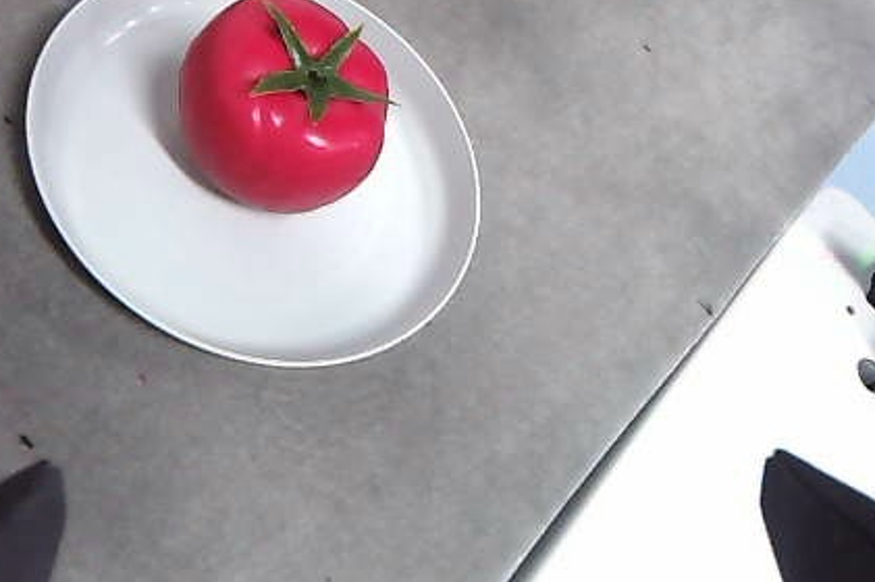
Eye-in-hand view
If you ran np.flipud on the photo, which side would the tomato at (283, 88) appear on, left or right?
left
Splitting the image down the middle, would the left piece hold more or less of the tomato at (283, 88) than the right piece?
more
